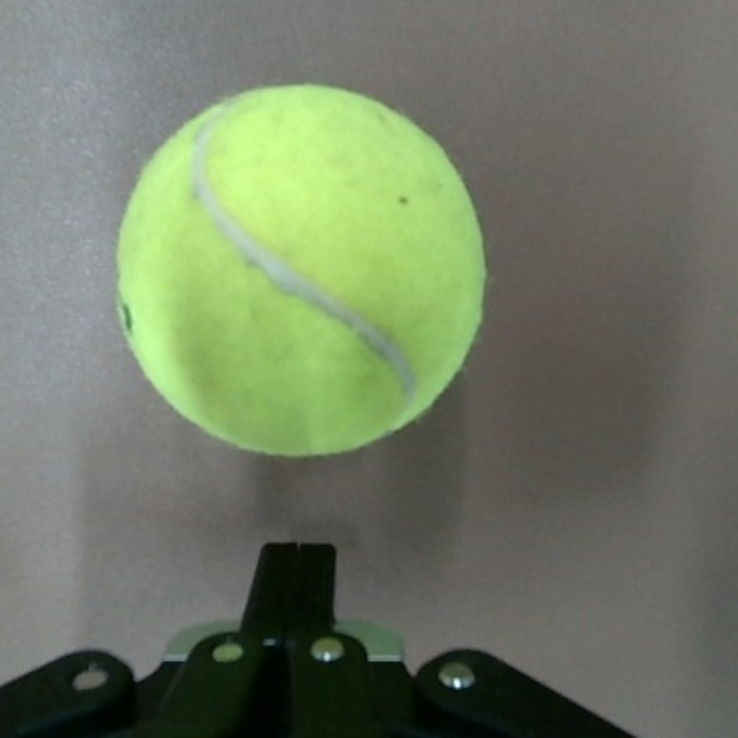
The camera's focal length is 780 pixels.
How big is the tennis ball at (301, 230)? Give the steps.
Actual size ≈ 6.4 cm
Edges: (301, 85), (301, 454)
Size in pixels = 454 - 85 = 369 px
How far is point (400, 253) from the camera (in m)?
0.127
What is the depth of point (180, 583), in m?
0.174
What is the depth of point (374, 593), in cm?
17.9
